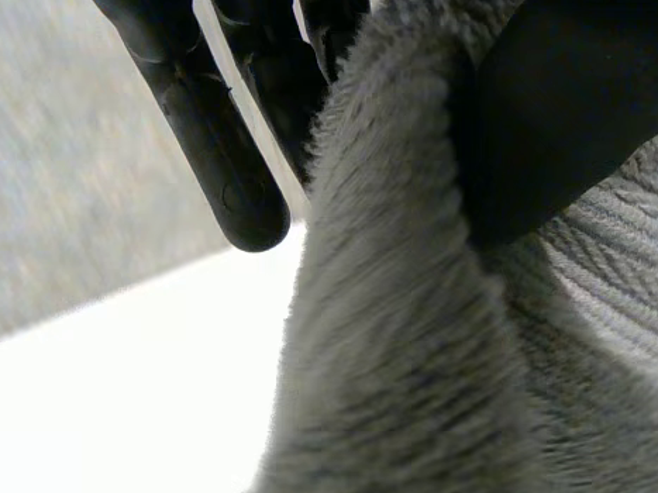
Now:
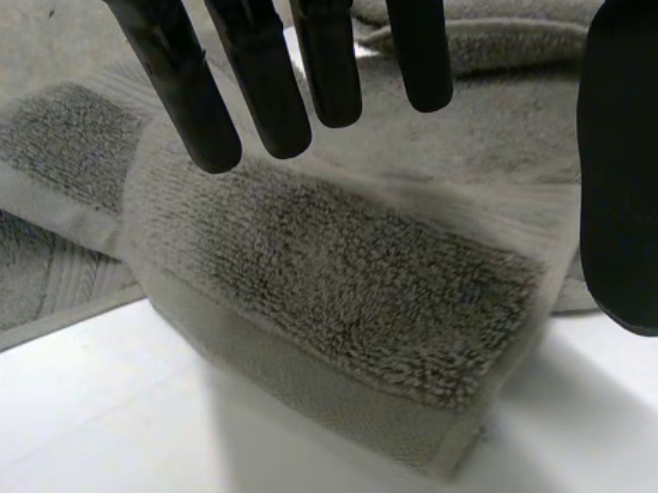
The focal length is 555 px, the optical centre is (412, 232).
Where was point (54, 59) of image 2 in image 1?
[88, 251]
